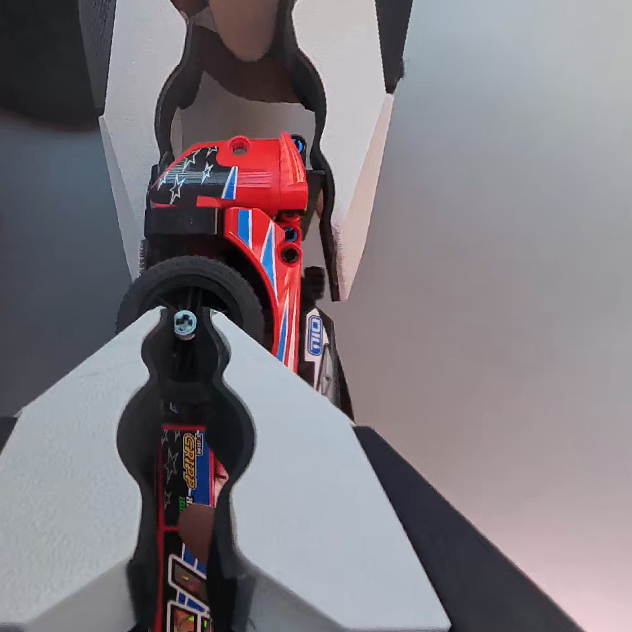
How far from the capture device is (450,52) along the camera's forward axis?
1.054 feet

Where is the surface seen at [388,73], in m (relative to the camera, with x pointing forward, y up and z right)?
(0.183, 0.072, 0.018)

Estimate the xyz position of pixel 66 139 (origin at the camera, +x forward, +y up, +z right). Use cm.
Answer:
(27.5, 9.3, -13.4)

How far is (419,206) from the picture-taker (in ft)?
1.013

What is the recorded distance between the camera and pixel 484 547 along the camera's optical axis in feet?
0.257

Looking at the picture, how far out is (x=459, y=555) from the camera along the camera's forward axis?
76 millimetres

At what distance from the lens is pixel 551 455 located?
1.007ft

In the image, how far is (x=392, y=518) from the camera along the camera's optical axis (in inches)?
3.13

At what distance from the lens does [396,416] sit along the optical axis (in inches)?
11.56

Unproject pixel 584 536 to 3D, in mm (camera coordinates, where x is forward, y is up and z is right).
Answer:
(305, -115, 130)

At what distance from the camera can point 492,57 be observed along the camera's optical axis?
0.325m

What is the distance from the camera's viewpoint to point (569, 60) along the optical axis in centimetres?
33.3
